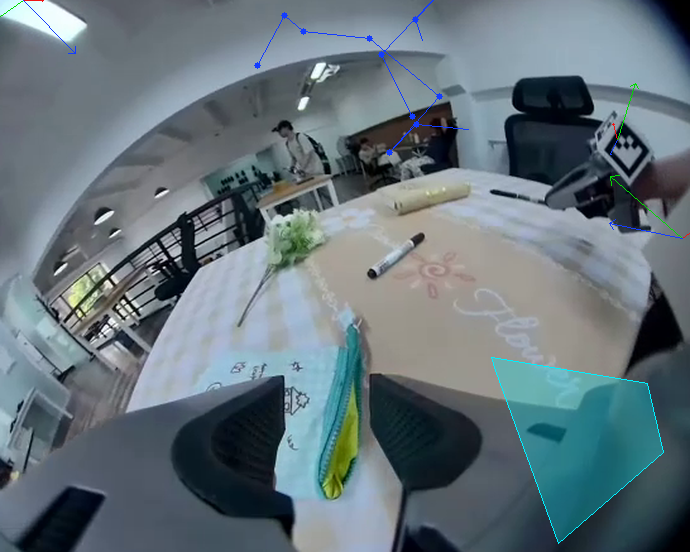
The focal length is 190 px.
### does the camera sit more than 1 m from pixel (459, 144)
Yep

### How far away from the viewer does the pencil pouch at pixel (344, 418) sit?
Maybe 0.14 m.

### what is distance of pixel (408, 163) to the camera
Roughly 2.86 m from the viewpoint.

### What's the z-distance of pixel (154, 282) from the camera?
Its depth is about 1.89 m.

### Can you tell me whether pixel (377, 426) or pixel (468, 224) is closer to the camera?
I'd say pixel (377, 426).

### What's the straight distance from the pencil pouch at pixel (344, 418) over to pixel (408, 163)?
The distance is about 3.52 m.

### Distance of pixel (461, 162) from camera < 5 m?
Yep

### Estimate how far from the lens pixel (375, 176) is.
That's 4.03 m.

